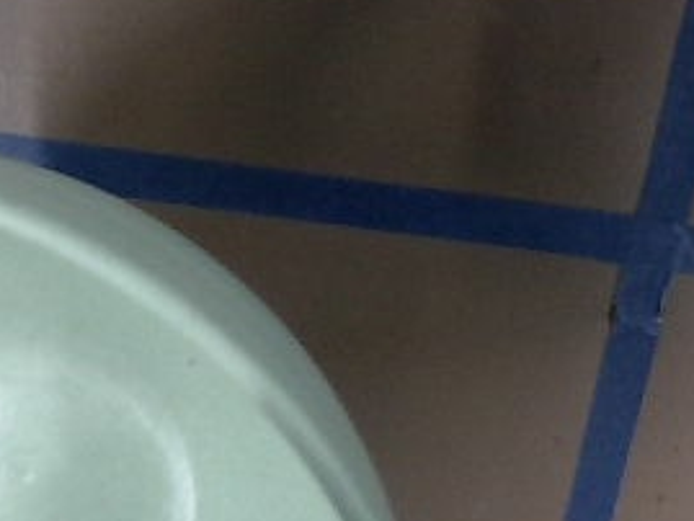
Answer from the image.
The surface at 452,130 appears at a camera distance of 226 mm.
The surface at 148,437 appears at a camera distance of 184 mm.
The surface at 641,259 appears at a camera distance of 235 mm.
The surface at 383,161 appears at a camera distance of 229 mm.
